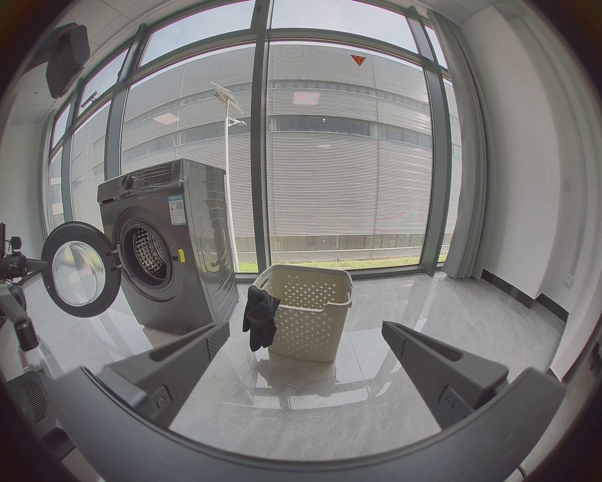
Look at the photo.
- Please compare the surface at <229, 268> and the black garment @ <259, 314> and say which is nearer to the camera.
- In this photo, of the surface at <229, 268> and the black garment @ <259, 314>, the one closer to the camera is the black garment @ <259, 314>.
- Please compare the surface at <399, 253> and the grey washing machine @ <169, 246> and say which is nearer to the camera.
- In this photo, of the surface at <399, 253> and the grey washing machine @ <169, 246>, the one closer to the camera is the grey washing machine @ <169, 246>.
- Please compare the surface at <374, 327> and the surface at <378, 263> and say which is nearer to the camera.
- In this photo, of the surface at <374, 327> and the surface at <378, 263>, the one closer to the camera is the surface at <374, 327>.
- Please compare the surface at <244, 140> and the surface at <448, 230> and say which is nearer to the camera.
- In this photo, of the surface at <244, 140> and the surface at <448, 230>, the one closer to the camera is the surface at <244, 140>.
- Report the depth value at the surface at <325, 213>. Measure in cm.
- Looking through the camera, the surface at <325, 213> is about 119.7cm away.
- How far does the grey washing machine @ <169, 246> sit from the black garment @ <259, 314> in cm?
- distance from the black garment @ <259, 314> to the grey washing machine @ <169, 246> is roughly 44.9cm
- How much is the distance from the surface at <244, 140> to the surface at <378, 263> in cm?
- The distance from the surface at <244, 140> to the surface at <378, 263> is 146.5cm.
